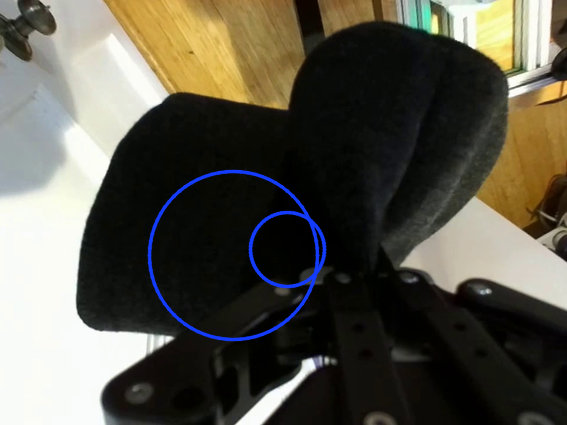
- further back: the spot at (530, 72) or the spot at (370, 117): the spot at (530, 72)
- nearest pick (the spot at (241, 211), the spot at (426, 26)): the spot at (241, 211)
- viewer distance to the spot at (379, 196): 13.6 centimetres
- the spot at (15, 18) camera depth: 50.6 centimetres
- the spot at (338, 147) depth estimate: 13.8 centimetres
